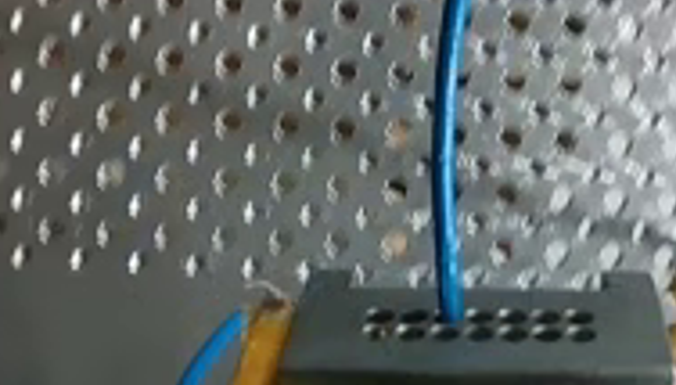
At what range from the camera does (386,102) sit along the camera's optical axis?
398mm

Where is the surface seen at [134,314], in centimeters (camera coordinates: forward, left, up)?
(40.8, 7.4, -4.5)

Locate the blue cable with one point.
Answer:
(451, 73)

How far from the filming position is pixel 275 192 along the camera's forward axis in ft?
1.32

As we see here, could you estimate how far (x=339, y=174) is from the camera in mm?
401

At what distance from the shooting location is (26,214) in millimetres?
410

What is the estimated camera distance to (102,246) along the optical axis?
16.06 inches

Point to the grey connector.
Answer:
(472, 354)

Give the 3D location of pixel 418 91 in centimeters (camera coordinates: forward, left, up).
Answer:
(39.7, -2.9, 3.6)

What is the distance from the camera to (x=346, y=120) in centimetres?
40.1

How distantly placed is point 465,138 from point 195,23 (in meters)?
0.10

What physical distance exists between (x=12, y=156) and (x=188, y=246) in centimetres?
6.9

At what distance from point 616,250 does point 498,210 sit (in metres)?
0.05

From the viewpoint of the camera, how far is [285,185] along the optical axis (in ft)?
1.33

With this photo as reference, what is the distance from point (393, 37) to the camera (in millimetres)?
398

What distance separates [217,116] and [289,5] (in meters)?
0.05
